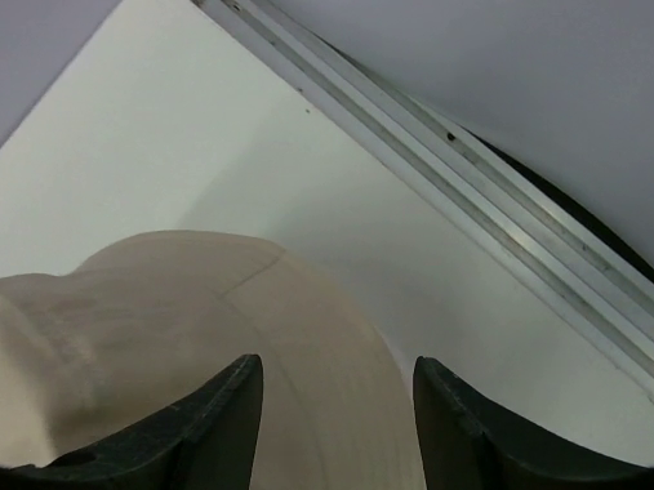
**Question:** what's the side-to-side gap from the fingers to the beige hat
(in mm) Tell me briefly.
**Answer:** The lateral offset of the beige hat from the gripper fingertips is 76 mm left.

